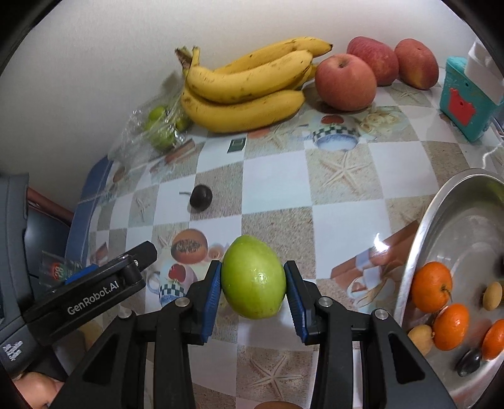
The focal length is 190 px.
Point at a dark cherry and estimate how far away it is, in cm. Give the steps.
Location: (202, 197)
Opposite edges: (195, 210), (207, 185)
Apparent size = √((207 − 195)² + (210 − 185)²) = 28 px
Actual size ≈ 2.9 cm
Distance = focal length × actual size ÷ apparent size = 190 × 2.9 ÷ 28 = 19.7 cm
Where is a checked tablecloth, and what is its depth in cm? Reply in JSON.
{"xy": [340, 220], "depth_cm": 14.4}
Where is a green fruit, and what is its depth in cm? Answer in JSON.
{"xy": [254, 277], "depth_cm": 9.5}
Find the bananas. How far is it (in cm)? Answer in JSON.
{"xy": [246, 91], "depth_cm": 17.9}
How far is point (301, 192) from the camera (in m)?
0.165
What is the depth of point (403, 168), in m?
0.133
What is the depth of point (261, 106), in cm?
18.9
